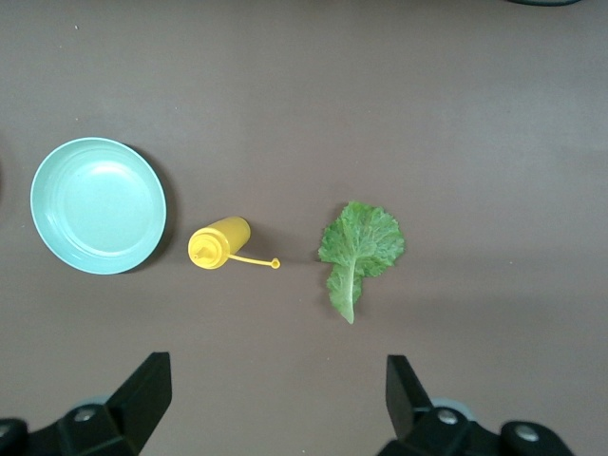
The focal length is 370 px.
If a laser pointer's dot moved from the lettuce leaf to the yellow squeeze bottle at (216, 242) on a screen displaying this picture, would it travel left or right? left
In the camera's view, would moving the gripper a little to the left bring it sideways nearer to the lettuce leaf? no
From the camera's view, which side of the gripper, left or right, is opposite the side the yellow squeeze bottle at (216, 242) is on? right
